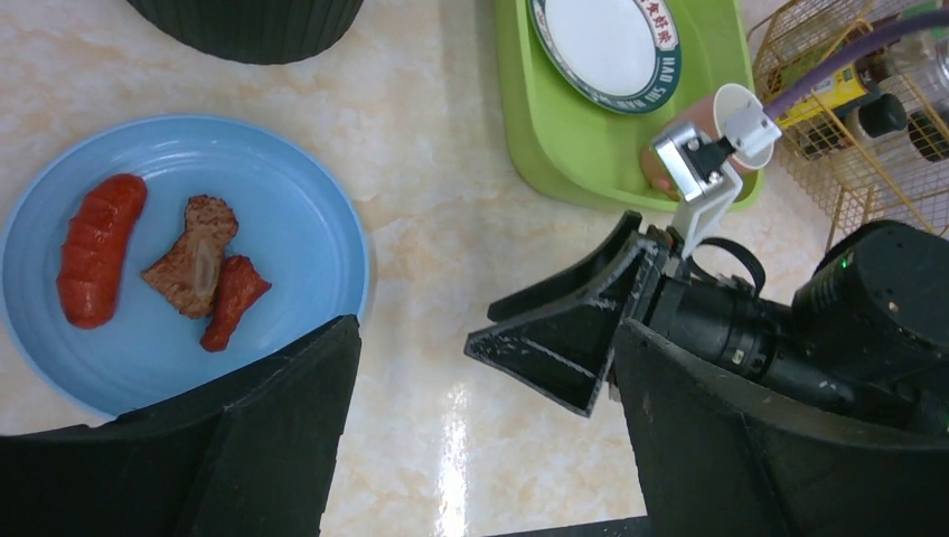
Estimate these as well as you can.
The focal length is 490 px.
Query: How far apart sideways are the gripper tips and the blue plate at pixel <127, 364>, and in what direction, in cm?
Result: Left 21.3 cm
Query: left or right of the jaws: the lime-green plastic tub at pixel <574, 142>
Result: Right
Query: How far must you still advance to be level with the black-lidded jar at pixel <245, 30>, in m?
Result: 0.254 m
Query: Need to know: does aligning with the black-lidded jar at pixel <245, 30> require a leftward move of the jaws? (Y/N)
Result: Y
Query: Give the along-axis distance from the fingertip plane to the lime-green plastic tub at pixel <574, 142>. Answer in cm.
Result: 32.4 cm
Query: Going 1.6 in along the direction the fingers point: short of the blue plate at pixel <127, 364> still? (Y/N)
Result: Y
